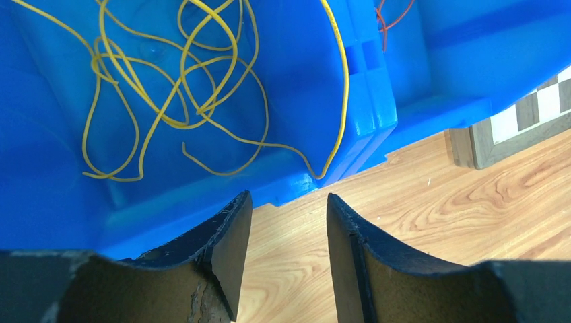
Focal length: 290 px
- From the camera's point of view, is point (144, 243) more than 9.2 cm away? Return a boolean.
- true
- Please identify which of point (329, 85) and point (336, 188) is nearest the camera.
- point (329, 85)
- Point (387, 81) — depth?
- approximately 12.2 cm
- the depth at point (33, 94)?
- approximately 14.9 cm
- Depth-wise, which is further back, point (39, 177) or point (494, 78)?
- point (494, 78)
- Can you estimate how far point (144, 243) is from point (329, 85)?
- approximately 12.5 cm
